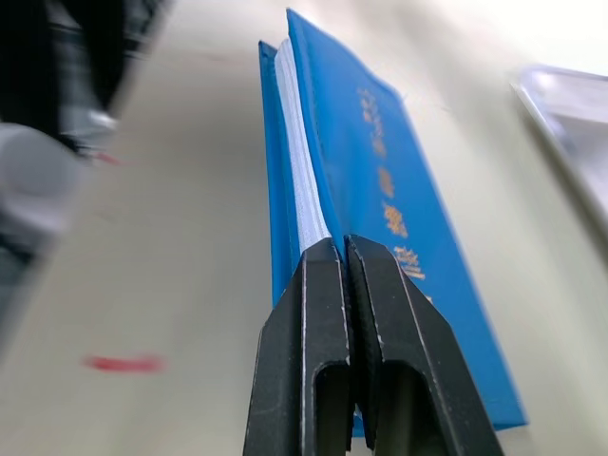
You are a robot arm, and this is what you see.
depth to pixel (162, 43)	273 mm
depth to pixel (312, 268)	74 mm
depth to pixel (313, 344)	59 mm
depth to pixel (384, 313)	63 mm
